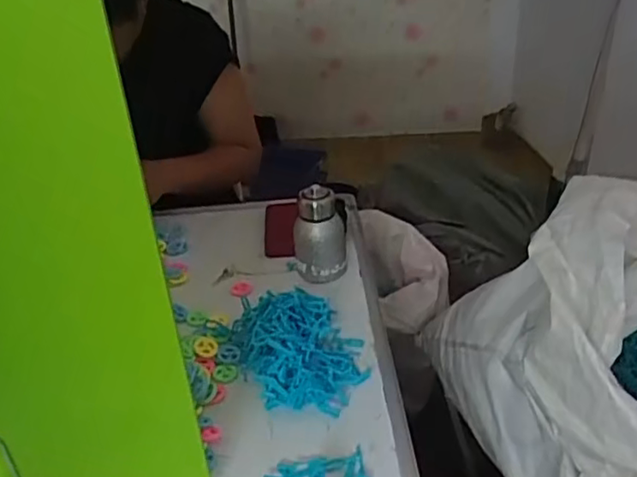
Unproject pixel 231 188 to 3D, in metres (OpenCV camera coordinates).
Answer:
(-0.177, -0.102, 1.291)

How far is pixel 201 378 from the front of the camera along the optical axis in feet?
2.385

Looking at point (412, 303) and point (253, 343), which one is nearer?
point (253, 343)

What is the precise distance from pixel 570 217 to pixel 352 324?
1.011 feet

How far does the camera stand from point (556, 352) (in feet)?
2.070

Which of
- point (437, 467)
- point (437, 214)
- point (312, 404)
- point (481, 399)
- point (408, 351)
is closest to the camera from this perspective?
point (312, 404)

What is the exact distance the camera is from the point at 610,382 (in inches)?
23.14

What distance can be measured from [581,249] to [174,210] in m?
0.697

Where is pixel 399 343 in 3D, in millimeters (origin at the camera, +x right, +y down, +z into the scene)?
(151, 195, 1180)

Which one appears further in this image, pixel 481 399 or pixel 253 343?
pixel 481 399

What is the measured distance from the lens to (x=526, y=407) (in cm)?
77.5

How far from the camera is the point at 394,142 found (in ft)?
7.257

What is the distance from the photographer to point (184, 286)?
93.9 cm

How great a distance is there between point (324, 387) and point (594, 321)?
11.35 inches

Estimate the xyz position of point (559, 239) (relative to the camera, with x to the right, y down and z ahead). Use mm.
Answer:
(242, 1, 637)

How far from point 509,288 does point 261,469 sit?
1.380ft

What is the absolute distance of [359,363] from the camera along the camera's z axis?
2.446 feet

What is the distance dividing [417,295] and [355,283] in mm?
322

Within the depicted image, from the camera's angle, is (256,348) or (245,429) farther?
(256,348)

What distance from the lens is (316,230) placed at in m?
0.845

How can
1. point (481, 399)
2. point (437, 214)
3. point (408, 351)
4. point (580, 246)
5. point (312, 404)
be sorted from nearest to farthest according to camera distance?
point (580, 246) < point (312, 404) < point (481, 399) < point (408, 351) < point (437, 214)

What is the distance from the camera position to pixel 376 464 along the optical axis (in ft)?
2.046

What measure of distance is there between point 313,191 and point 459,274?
717 mm
